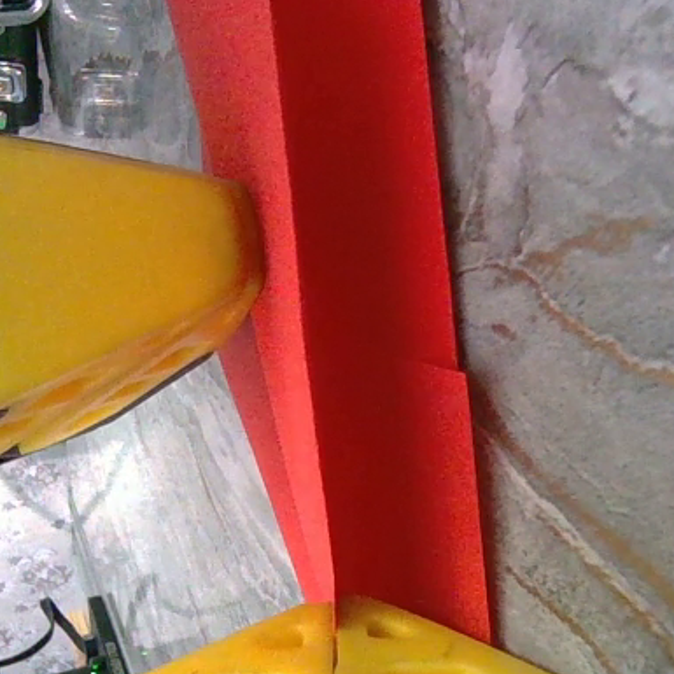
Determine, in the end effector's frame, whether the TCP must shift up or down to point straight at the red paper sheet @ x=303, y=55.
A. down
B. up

B

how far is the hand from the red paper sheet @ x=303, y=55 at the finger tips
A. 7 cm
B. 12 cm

A

